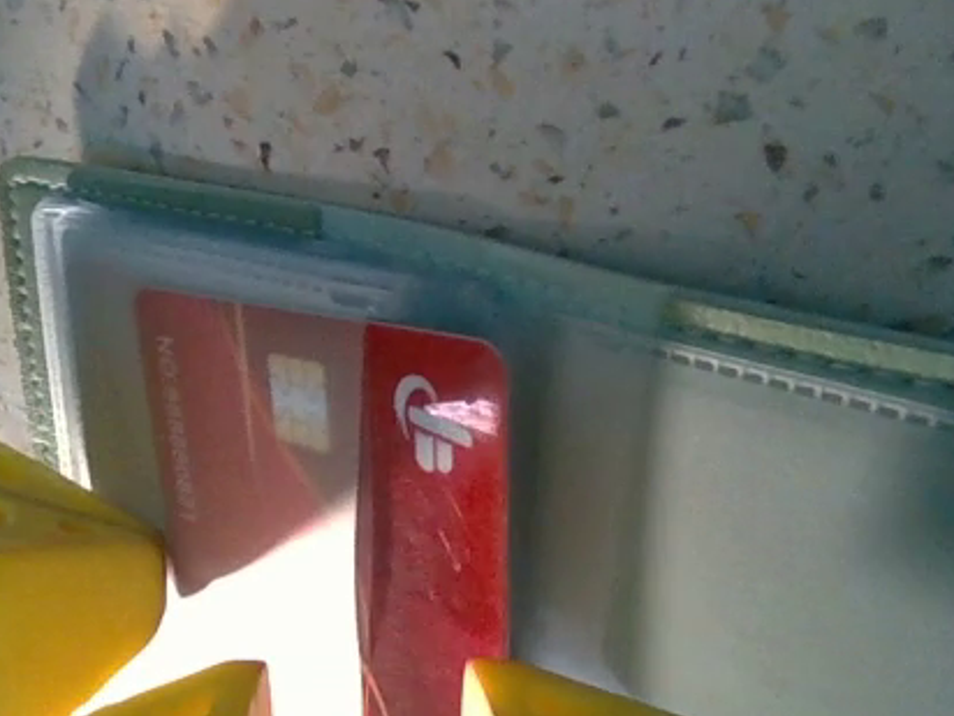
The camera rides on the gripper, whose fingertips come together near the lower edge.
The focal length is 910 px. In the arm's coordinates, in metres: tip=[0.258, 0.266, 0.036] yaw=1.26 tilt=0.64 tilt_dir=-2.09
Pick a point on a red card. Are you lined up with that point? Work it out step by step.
Red card: pixel (431, 501)
Where the gripper would land if lowered vertically: (433, 642)
Gap right in the image ≈ 0.001 m
Gap up in the image ≈ 0.018 m
Image right, in the arm's axes = (cos(yaw), sin(yaw)) = (cos(1.26), sin(1.26)) = (0.306, 0.952)
Image up, in the arm's axes = (-sin(yaw), cos(yaw)) = (-0.952, 0.306)
Move = gap right × image right + gap up × image up = 0.001 × (0.306, 0.952) + 0.018 × (-0.952, 0.306) = (-0.017, 0.006) m
New position = tip + move = (0.258, 0.266) + (-0.017, 0.006) = (0.241, 0.272) m
Length of the move = √((-0.017)² + 0.006²) = 0.018 m
Lined up (within 0.02 m)? 0.018 < 0.02, so yes
